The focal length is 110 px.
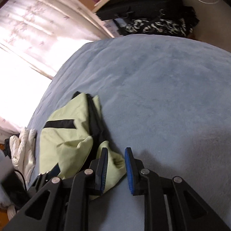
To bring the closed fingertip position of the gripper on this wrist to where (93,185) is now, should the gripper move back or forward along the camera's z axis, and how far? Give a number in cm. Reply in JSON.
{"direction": "back", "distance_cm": 6.2}

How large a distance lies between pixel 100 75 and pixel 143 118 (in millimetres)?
242

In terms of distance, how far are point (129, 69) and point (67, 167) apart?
0.254 m

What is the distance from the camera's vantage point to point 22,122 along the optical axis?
115.1 cm

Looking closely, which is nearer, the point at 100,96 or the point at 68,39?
the point at 100,96

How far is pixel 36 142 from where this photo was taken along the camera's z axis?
527 millimetres

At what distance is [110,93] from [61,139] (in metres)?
0.171

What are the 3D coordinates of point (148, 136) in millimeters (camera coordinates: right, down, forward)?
(49, 30, 154)

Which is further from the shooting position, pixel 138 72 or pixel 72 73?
pixel 72 73

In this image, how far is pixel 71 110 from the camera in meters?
0.283

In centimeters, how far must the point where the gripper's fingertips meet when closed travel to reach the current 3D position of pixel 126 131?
6.2

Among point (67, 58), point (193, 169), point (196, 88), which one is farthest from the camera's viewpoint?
point (67, 58)

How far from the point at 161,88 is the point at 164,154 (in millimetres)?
111

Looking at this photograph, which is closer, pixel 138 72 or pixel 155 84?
pixel 155 84

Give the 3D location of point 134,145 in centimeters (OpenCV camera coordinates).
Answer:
(2.9, 4.5, 16.2)

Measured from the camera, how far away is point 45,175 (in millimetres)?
157

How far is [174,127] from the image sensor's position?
0.134m

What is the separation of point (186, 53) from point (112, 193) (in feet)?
0.970

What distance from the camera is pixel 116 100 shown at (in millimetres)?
236

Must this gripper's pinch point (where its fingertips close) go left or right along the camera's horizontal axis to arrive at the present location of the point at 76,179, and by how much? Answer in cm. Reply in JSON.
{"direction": "left", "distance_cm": 2.9}

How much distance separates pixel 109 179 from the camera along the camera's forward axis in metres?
0.135

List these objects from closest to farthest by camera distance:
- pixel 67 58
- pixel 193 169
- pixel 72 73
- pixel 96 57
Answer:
pixel 193 169 < pixel 96 57 < pixel 72 73 < pixel 67 58

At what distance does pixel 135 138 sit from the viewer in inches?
6.52

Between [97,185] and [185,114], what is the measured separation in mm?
139

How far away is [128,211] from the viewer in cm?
11.0

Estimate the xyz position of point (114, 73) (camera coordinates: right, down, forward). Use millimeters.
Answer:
(-4, -118, 294)

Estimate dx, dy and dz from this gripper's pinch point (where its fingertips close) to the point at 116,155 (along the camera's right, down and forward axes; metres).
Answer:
(-0.001, 0.015, 0.025)
